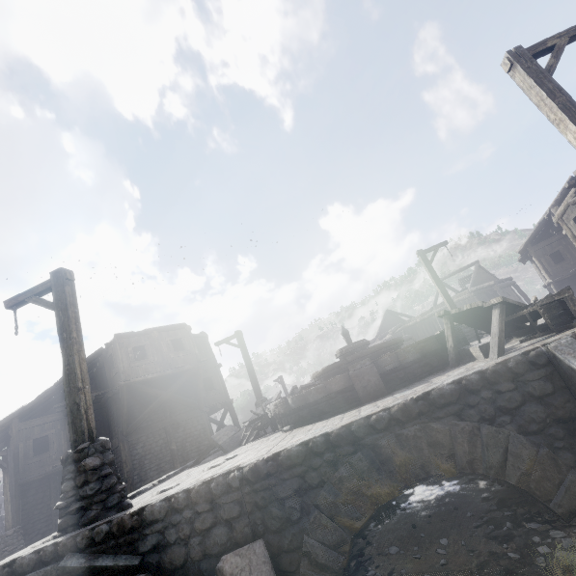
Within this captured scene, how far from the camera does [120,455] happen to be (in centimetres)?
1834

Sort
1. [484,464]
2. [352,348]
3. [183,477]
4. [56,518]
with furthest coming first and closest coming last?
[56,518], [352,348], [183,477], [484,464]

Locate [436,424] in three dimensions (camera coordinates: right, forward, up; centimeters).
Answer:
(173, 357, -158)

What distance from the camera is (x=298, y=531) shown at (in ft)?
11.9

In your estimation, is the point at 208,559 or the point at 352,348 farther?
the point at 352,348

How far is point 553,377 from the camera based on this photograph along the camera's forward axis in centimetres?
344

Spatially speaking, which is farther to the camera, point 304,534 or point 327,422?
point 327,422

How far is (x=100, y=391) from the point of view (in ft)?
63.0

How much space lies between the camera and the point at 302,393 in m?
7.27

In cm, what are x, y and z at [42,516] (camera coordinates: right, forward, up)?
(-1423, 1852, -1331)

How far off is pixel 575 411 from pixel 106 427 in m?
23.9

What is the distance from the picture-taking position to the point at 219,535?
12.5 ft

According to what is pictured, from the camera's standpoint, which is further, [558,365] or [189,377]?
[189,377]

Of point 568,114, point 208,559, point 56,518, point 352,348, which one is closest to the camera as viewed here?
point 208,559

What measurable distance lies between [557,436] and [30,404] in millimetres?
24486

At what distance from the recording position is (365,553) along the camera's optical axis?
4.13 m

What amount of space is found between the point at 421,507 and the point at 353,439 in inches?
84.7

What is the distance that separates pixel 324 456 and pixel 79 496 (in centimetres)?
417

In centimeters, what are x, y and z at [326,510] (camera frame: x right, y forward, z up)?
(45, 361, -259)

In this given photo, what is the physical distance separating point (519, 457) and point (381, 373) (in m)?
3.39

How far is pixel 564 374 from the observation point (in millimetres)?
3379

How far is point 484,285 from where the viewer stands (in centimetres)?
2928

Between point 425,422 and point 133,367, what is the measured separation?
18.8 meters
